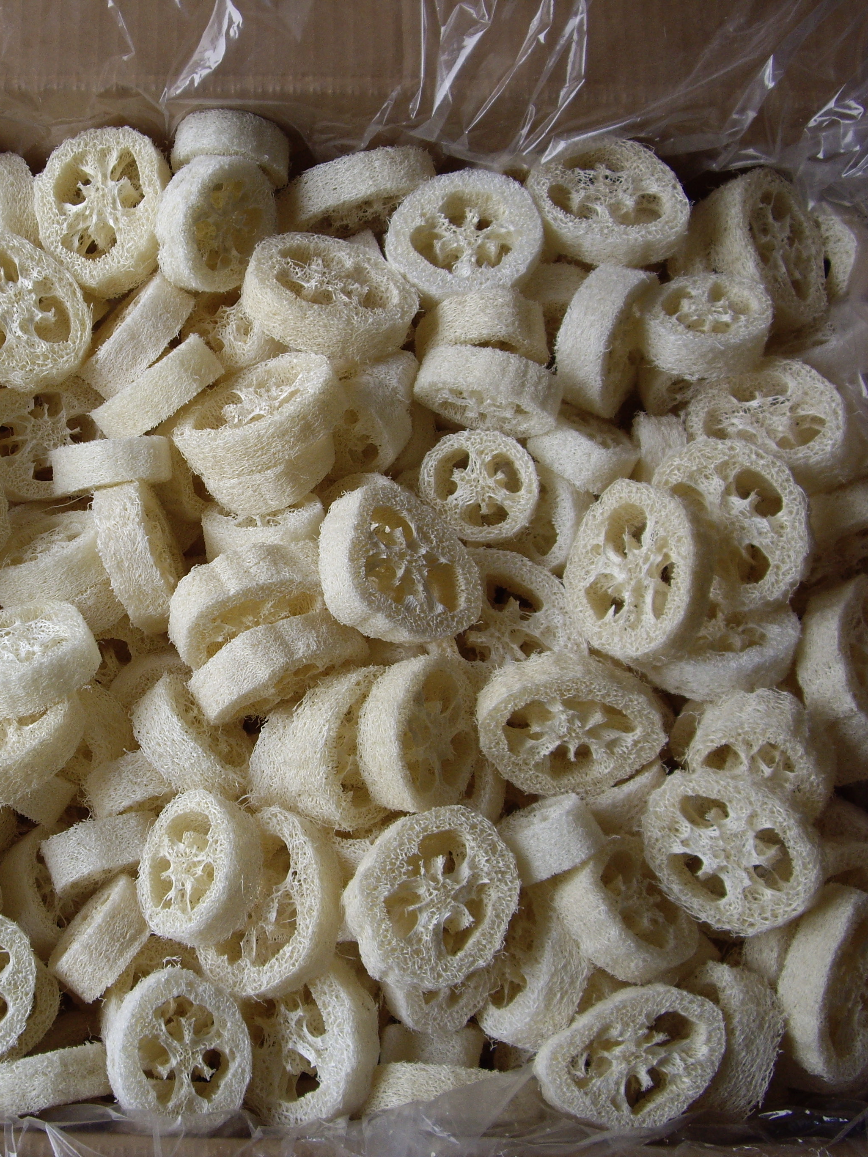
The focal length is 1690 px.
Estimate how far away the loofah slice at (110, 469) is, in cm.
74.0
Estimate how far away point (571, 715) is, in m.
0.67
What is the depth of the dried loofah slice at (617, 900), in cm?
67.5
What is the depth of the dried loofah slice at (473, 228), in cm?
72.9
